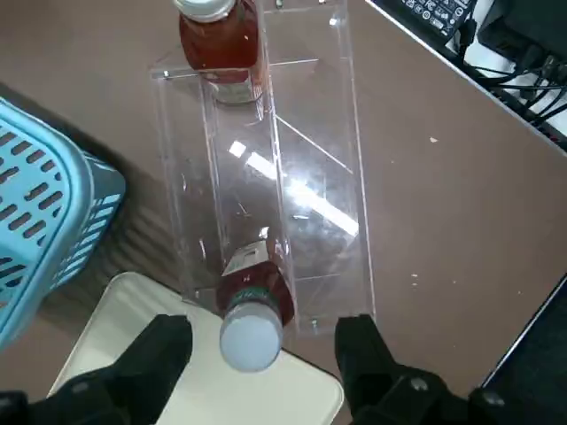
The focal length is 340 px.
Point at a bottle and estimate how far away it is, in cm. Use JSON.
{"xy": [219, 33], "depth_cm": 23.0}
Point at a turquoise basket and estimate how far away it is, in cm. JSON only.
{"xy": [56, 190], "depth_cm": 46.5}
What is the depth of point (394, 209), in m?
0.491
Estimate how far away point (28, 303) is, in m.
0.305
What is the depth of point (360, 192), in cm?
48.7
